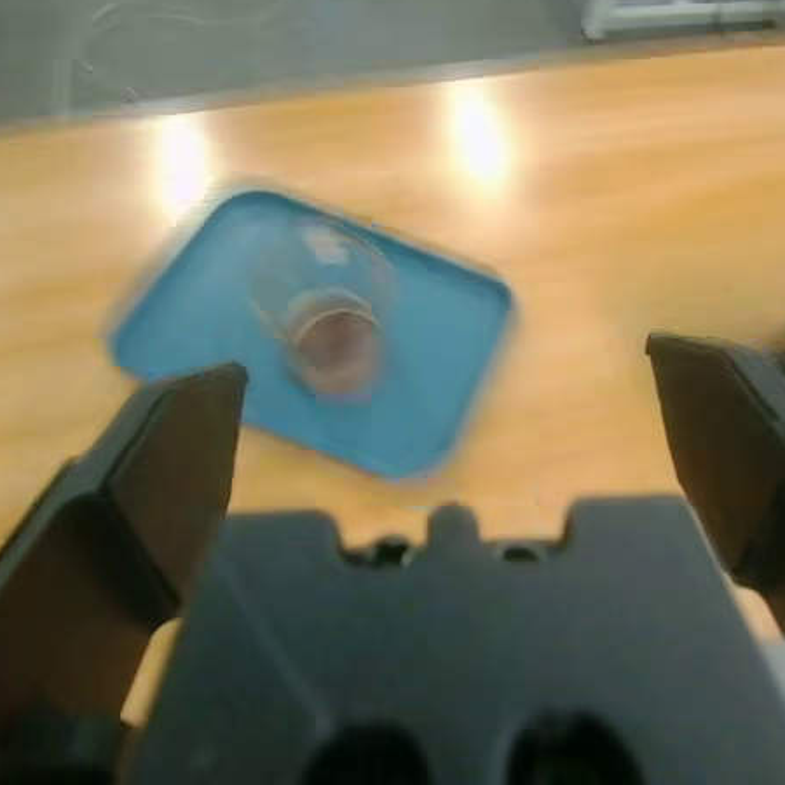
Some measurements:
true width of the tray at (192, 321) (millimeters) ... 232
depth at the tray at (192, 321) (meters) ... 0.348
